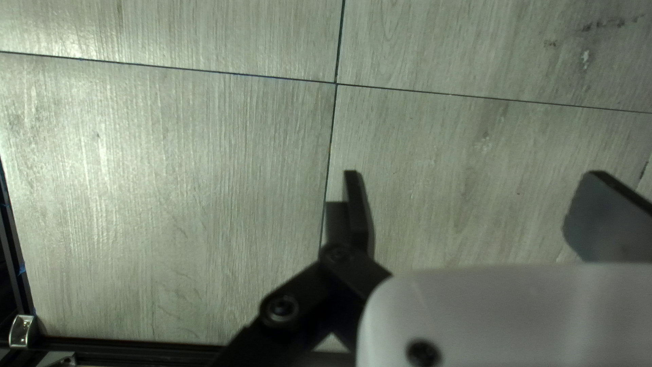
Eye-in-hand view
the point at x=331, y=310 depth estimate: 105 mm
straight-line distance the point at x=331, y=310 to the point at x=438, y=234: 299 mm
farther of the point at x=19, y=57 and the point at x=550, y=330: the point at x=19, y=57
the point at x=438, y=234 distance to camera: 379 mm
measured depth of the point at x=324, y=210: 367 mm
